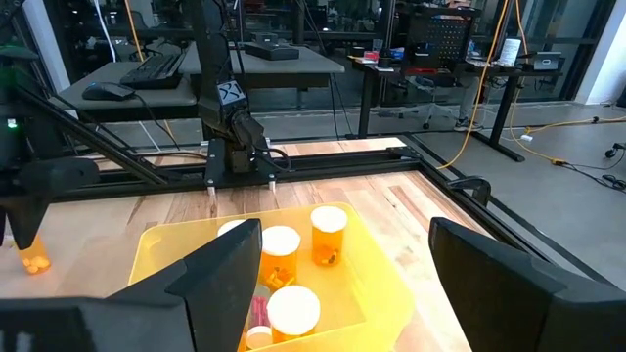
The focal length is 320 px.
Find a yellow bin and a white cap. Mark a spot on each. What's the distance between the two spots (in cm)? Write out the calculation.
Yellow bin: at (359, 287), depth: about 37.2 cm
White cap: at (294, 309), depth: about 26.5 cm
Difference in the image plane: about 7.1 cm
Depth difference = 37.2 - 26.5 = 10.7 cm
Straight-line distance = sqrt(difference in the image plane^2 + depth difference^2) = sqrt(7.1^2 + 10.7^2) = 12.8 cm
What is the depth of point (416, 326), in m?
0.332
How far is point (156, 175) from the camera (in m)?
0.523
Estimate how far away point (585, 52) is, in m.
3.969
